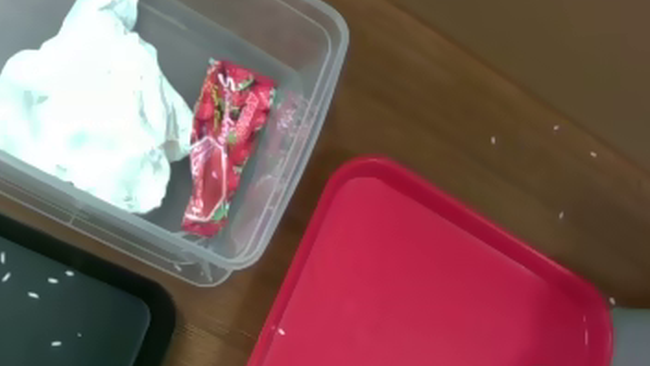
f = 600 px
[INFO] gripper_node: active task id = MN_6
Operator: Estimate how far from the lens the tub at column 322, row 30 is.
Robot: 40.0 centimeters
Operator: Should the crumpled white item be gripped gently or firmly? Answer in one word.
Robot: Gently
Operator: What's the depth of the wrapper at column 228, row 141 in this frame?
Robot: 44.1 centimeters
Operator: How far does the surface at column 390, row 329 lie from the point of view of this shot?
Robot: 48.2 centimeters
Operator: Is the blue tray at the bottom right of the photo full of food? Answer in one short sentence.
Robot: The tray at the bottom right is red, not blue, and the part in view is almost empty.
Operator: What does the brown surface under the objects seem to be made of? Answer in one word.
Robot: Wood
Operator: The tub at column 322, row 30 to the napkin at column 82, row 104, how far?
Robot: 16.5 centimeters
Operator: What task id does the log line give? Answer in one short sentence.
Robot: The active task id is MN_6.
